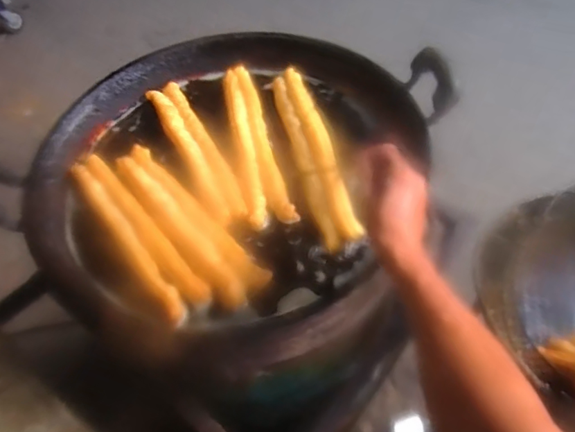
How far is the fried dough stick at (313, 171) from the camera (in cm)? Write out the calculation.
Opposite edges: (282, 73), (346, 245)
Real size ≈ 30.3 cm
Size in the image = √((346 − 282)² + (245 − 73)²) = 184 px
Focal length ≈ 490 px
Distance = focal length × real size ÷ size in the image = 490 × 30.3 ÷ 184 = 80.7 cm
